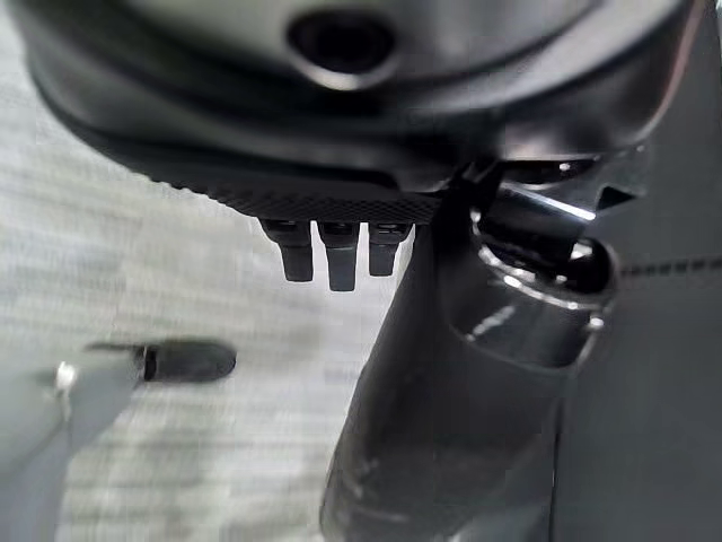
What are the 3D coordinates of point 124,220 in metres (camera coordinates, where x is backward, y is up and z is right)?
(-0.508, 0.094, -0.375)

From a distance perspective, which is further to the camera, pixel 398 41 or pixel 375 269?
pixel 375 269

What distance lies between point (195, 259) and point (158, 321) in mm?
108

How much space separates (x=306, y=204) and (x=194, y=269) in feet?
1.773

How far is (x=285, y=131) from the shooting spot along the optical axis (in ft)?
0.171

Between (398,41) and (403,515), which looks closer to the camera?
(398,41)

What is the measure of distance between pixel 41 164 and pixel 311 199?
24.37 inches

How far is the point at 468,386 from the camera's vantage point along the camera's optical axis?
6.5cm

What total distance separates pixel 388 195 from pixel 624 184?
4.3cm

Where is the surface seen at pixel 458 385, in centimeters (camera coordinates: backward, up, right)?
(-6.6, -2.0, 1.6)

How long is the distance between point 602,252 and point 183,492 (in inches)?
26.16

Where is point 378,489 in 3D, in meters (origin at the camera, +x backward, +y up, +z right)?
(-0.088, -0.053, 0.000)

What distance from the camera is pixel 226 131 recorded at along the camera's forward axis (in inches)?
2.04

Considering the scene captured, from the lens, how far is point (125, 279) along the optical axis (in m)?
0.506

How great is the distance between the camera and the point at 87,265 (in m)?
0.488

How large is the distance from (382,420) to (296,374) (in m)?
0.562

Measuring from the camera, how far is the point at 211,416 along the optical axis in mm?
548

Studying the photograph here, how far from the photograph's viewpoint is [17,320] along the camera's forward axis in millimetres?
449

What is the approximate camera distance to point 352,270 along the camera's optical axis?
0.188m

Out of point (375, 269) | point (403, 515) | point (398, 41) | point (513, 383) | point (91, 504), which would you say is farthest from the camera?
point (91, 504)

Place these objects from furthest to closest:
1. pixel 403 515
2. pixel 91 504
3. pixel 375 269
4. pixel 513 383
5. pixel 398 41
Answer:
pixel 91 504
pixel 375 269
pixel 403 515
pixel 513 383
pixel 398 41

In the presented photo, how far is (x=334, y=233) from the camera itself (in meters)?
0.139
